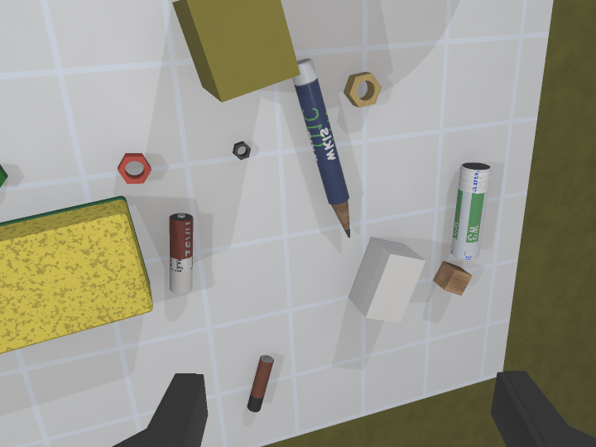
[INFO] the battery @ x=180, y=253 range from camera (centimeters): 31.4
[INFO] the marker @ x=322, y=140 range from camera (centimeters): 31.6
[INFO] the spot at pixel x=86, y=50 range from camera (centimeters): 27.0
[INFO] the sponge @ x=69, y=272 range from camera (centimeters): 27.5
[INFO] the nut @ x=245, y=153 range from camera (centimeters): 31.6
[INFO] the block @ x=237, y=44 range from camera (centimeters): 23.5
